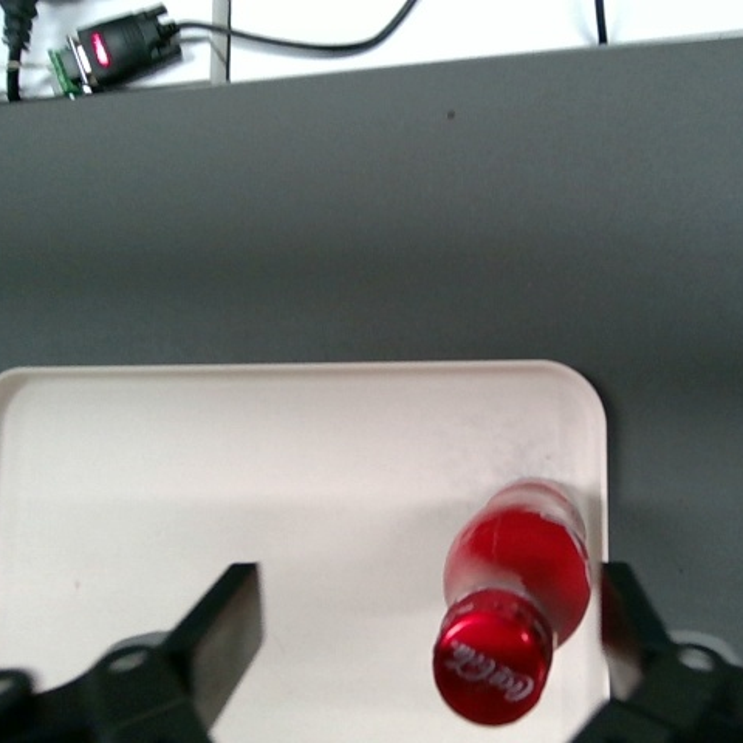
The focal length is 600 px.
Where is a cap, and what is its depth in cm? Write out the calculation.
Location: (493, 650)
Edges: (439, 638), (546, 674)
Apparent size = √((546 − 439)² + (674 − 638)²) = 113 px
Actual size ≈ 2.7 cm
Depth = focal length × actual size ÷ apparent size = 600 × 2.7 ÷ 113 = 14.3 cm
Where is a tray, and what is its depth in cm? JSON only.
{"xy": [118, 483], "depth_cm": 35.5}
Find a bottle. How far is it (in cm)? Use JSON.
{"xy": [517, 571], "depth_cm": 18.8}
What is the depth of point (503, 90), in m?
0.341
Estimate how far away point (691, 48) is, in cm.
32.7
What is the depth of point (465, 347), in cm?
33.2
